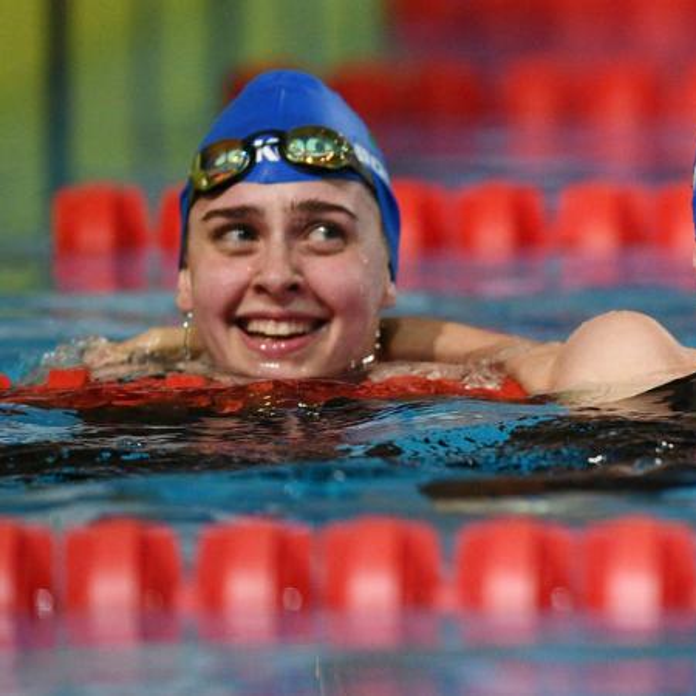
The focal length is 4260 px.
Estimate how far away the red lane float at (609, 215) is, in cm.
1607.8
